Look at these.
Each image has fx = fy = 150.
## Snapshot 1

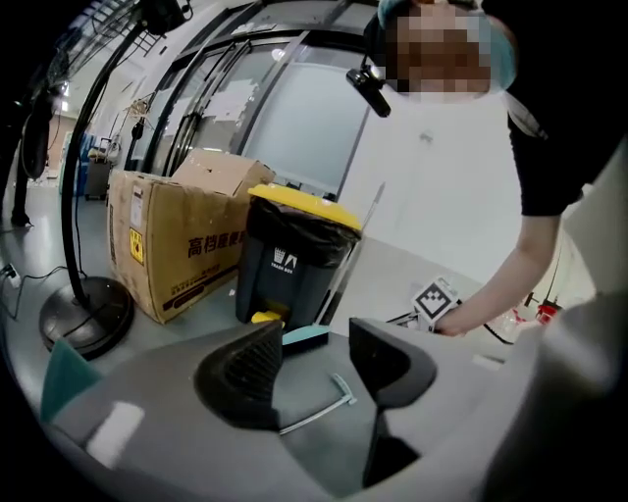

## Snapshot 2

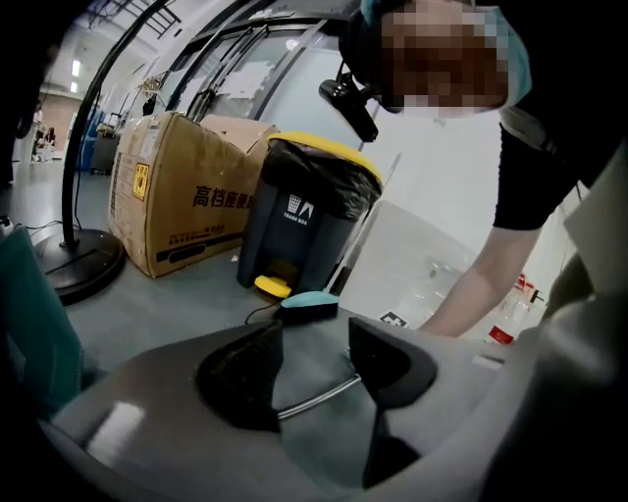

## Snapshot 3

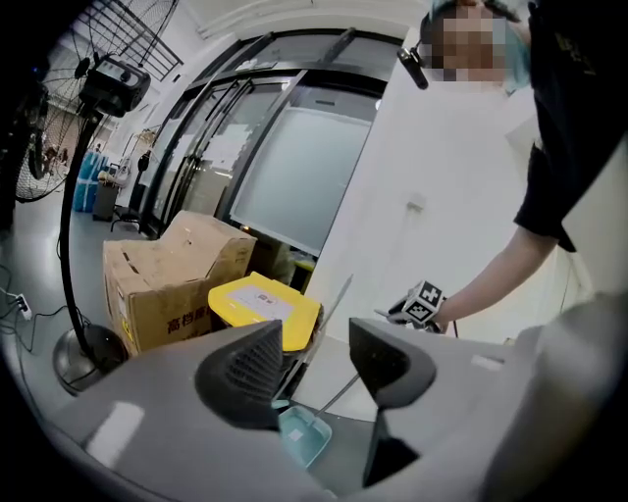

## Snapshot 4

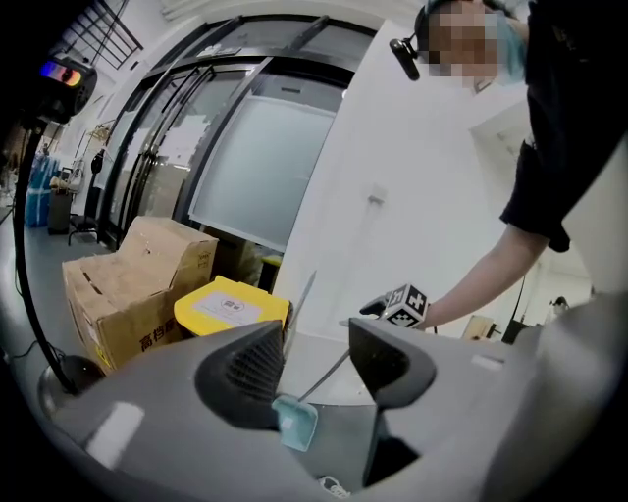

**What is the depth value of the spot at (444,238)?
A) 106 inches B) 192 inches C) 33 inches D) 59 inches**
C

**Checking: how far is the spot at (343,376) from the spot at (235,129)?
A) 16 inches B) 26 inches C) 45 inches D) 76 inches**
D

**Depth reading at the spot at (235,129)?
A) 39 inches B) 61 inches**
A

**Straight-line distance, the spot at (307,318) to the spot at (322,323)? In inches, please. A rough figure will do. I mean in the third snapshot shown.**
3 inches

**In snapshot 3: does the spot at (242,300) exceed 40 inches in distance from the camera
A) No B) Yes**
A

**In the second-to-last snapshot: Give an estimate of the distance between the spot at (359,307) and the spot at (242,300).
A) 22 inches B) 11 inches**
A

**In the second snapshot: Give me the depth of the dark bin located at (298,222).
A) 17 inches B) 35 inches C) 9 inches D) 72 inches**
A

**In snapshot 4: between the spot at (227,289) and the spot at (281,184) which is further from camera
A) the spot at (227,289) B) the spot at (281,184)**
B

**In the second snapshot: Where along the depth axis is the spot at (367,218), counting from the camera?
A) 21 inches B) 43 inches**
A

